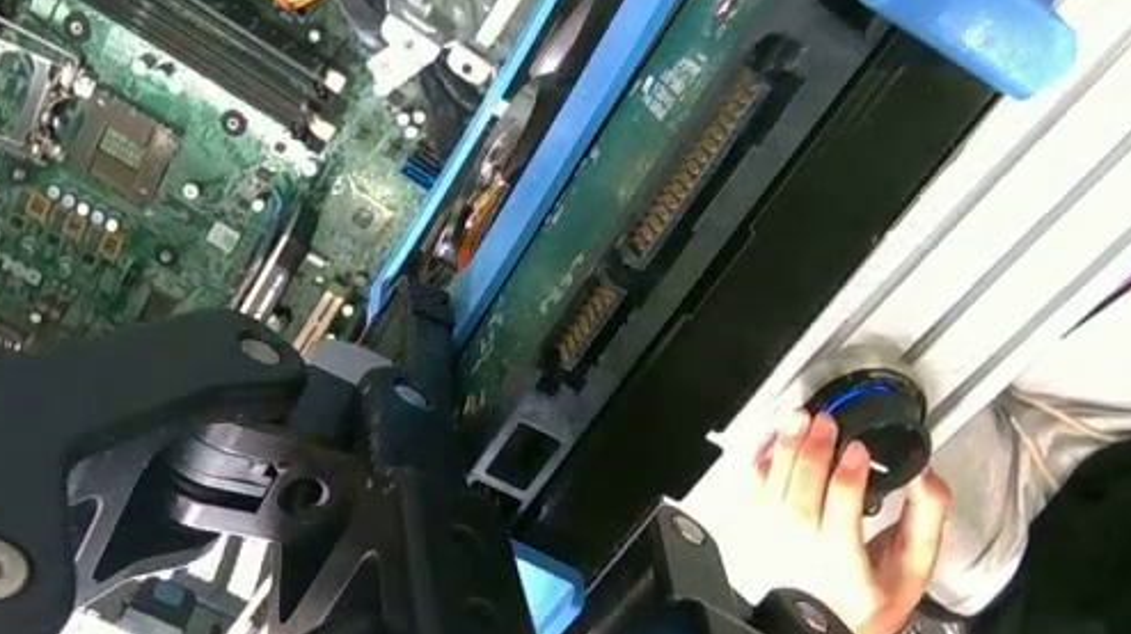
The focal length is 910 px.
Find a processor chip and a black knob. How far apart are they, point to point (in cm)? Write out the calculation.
Processor chip: at (127, 147), depth ≈ 41.3 cm
Black knob: at (880, 408), depth ≈ 45.0 cm
Gap in the image plane ≈ 38.0 cm
Depth gap = 45.0 − 41.3 = 3.7 cm
Total distance = √(gap in the image plane² + depth gap²) = √(38.0² + 3.7²) = 38.2 cm
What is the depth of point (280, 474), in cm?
10.8
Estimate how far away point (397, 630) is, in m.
0.08
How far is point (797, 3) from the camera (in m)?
0.10
